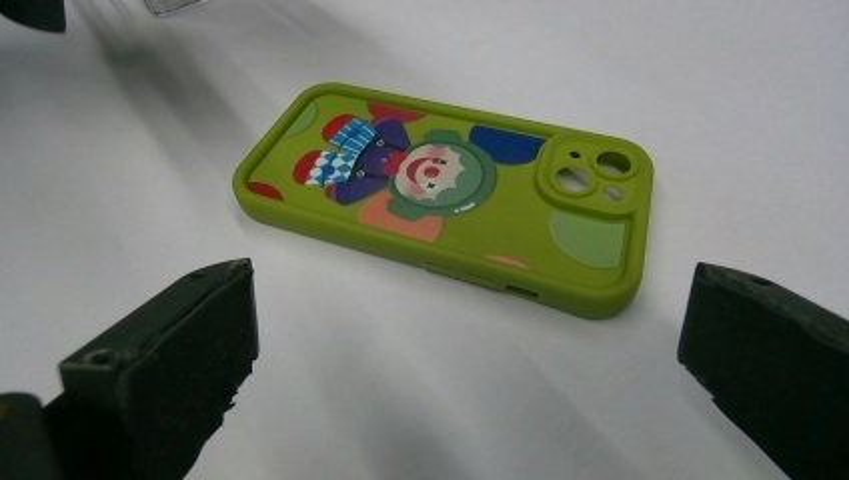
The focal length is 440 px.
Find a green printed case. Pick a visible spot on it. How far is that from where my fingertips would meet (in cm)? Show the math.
Where the fingertips would meet: at (458, 265), depth ≈ 11.2 cm
Green printed case: at (493, 199), depth ≈ 15.6 cm
Forward = object depth - fingertip depth = 15.6 - 11.2 = 4.4 cm
Right of the fingertips ≈ 1.6 cm
Down from the fingertips ≈ -2.1 cm
Straight-line distance = √(forward² + right² + down²) = √(4.4² + 1.6² + (-2.1)²) = 5.1 cm
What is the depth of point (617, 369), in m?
0.129
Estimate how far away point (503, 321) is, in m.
0.140
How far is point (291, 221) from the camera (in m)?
0.160
